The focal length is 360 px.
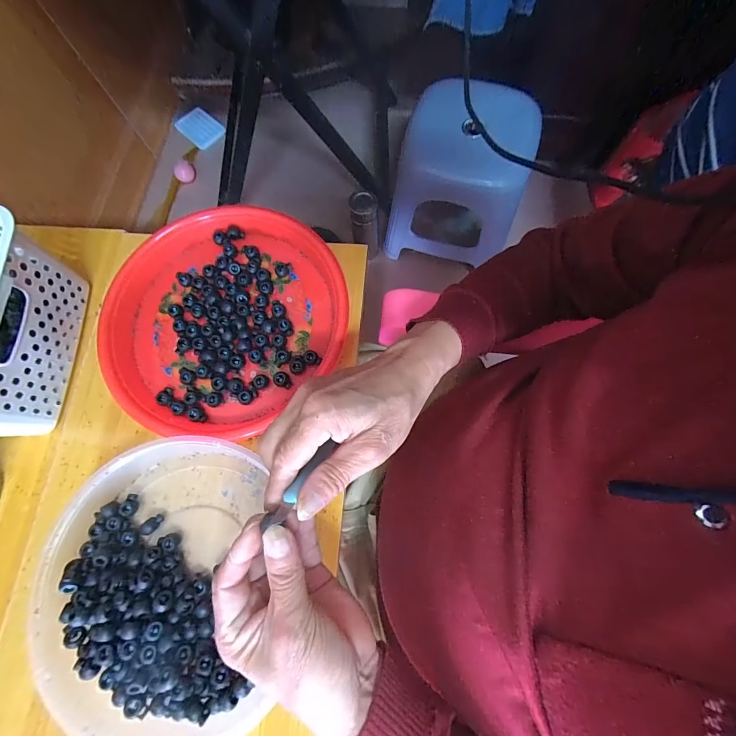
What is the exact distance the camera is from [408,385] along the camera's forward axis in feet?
0.86

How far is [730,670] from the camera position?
147 mm

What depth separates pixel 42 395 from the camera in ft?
1.16

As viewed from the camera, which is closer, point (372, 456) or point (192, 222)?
point (372, 456)

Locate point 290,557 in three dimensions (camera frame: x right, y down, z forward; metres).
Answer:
(-0.048, 0.118, 0.234)

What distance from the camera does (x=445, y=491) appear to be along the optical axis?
11.18 inches

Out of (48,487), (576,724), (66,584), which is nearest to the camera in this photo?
(576,724)

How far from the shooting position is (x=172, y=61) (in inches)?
38.83

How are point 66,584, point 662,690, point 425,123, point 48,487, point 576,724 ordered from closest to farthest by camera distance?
point 662,690 → point 576,724 → point 66,584 → point 48,487 → point 425,123

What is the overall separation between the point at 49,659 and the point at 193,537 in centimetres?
12.9

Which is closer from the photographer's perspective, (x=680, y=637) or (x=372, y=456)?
(x=680, y=637)

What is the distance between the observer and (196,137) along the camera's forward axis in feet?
3.54

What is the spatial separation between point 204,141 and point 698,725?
1408 mm

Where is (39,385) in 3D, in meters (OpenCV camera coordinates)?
(-0.311, 0.015, 0.350)

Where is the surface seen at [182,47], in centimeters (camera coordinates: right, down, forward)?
(-48.6, -84.5, 92.7)

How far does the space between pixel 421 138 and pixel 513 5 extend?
0.28m

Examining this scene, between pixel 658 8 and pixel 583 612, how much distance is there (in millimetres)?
936

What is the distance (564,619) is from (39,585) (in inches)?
15.87

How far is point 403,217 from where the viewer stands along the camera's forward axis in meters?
0.82

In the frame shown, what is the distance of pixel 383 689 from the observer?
0.839 ft

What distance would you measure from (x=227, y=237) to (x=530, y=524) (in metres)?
0.41

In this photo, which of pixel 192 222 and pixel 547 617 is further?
pixel 192 222

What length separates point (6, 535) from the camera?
365 mm
